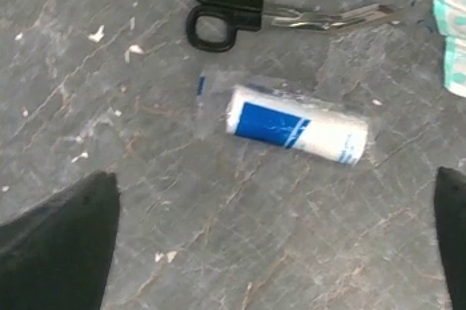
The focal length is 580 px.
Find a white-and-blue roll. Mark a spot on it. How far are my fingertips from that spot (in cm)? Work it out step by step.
Where the fingertips would meet: at (274, 184), depth: about 14.9 cm
White-and-blue roll: at (270, 117), depth: about 33.5 cm
Forward = object depth - fingertip depth = 33.5 - 14.9 = 18.6 cm
Right of the fingertips: about -0.5 cm
Down from the fingertips: about -1.5 cm
Distance = sqrt(forward^2 + right^2 + down^2) = sqrt(18.6^2 + (-0.5)^2 + (-1.5)^2) = 18.7 cm
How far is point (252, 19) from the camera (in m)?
0.374
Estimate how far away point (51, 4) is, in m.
0.358
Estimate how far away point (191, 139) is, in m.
0.353
